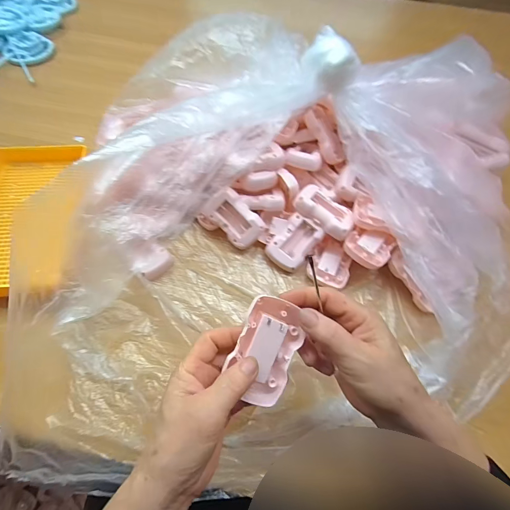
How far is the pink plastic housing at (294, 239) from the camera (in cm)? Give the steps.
Edges: (312, 222), (276, 265)
Real span ≈ 7.9 cm
Span in pixels = √((312 - 276)² + (265 - 222)²) = 56 px
Focal length ≈ 300 px
Distance from the camera = focal length × real span / span in pixels = 300 × 7.9 / 56 = 42.3 cm
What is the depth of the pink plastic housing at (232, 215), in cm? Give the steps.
Edges: (225, 189), (265, 230)
Real span ≈ 8.1 cm
Span in pixels = √((265 - 225)² + (230 - 189)²) = 57 px
Distance from the camera = focal length × real span / span in pixels = 300 × 8.1 / 57 = 42.6 cm
